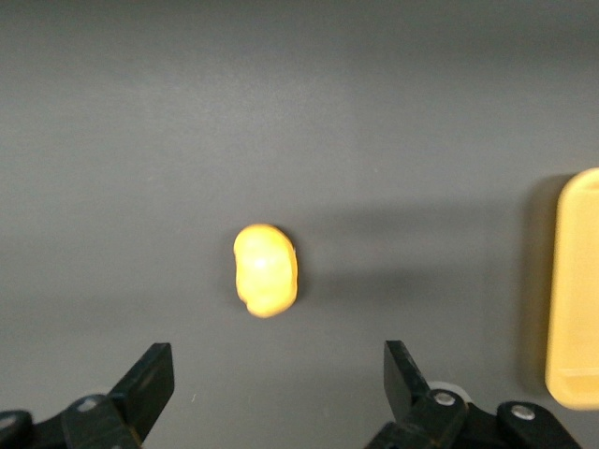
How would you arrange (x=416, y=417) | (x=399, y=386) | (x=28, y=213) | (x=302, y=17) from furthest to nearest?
1. (x=28, y=213)
2. (x=302, y=17)
3. (x=399, y=386)
4. (x=416, y=417)

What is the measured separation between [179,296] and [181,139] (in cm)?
17.2

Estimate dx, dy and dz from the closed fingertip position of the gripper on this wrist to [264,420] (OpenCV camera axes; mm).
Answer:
(-35, 169, 270)

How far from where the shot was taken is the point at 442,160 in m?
0.376

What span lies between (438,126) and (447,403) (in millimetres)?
323

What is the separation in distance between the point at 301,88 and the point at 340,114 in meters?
0.047

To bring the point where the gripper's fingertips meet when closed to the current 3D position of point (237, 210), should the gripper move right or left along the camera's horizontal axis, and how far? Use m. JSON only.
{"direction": "left", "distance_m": 0.059}

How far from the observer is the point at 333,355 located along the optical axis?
1.371 ft

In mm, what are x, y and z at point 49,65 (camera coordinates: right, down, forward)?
(-255, -164, 361)

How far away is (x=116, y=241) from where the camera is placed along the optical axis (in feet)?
1.295

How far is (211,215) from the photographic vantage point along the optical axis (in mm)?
389

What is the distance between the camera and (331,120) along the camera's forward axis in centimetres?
36.9

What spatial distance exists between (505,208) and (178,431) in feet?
1.506

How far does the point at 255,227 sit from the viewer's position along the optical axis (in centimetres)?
36.1

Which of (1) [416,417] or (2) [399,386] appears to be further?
(2) [399,386]

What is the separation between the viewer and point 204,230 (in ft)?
1.286

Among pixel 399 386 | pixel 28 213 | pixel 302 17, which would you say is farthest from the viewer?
pixel 28 213

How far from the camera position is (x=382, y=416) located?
17.00 inches

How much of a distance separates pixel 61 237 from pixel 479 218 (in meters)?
0.454

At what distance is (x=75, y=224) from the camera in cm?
39.1

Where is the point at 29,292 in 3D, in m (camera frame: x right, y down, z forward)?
(-0.308, 0.072, 0.406)

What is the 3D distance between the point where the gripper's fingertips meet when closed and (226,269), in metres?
0.248

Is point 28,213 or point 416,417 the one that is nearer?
point 416,417

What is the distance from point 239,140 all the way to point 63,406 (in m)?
0.382

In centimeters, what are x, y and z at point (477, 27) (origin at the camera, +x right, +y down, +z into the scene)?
(17.2, -19.7, 35.2)

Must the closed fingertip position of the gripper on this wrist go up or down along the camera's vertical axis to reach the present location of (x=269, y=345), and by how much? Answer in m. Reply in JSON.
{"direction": "down", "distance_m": 0.072}

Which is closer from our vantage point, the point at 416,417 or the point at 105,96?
the point at 416,417
